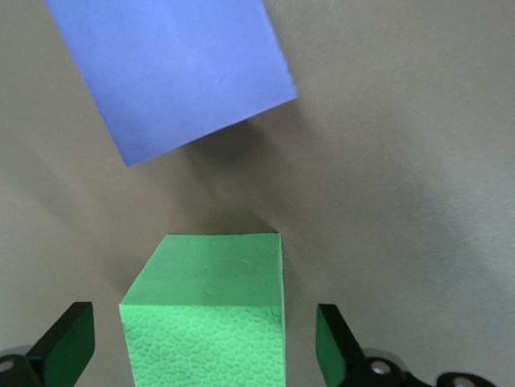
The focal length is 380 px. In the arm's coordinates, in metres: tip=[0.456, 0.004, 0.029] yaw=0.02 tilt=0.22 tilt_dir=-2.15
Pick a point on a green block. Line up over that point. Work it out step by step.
Green block: pixel (202, 309)
Going straight down, the gripper lands at: (204, 325)
Error right in the image ≈ 0.004 m
Error up in the image ≈ 0.025 m
Image right, in the arm's axes = (cos(yaw), sin(yaw)) = (cos(0.02), sin(0.02)) = (1.000, 0.020)
Image up, in the arm's axes = (-sin(yaw), cos(yaw)) = (-0.020, 1.000)
Move = error right × image right + error up × image up = 0.004 × (1.000, 0.020) + 0.025 × (-0.020, 1.000) = (0.004, 0.025) m
Target = tip + move = (0.456, 0.004) + (0.004, 0.025) = (0.460, 0.029) m
Length of the move = √(0.004² + 0.025²) = 0.025 m
Lined up to begin with (within 0.02 m)? 0.025 ≥ 0.02, so no
